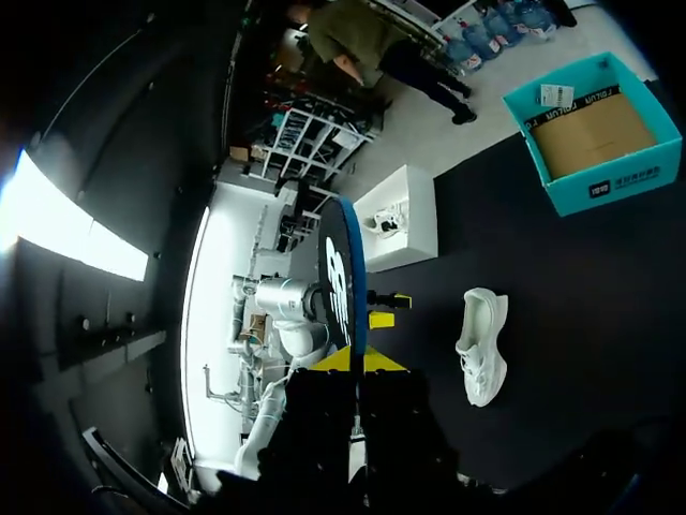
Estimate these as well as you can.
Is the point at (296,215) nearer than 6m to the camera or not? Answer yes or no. Yes.
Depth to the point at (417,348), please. The point at (417,348) sits 0.69m from the camera.
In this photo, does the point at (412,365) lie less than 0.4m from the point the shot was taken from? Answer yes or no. No.
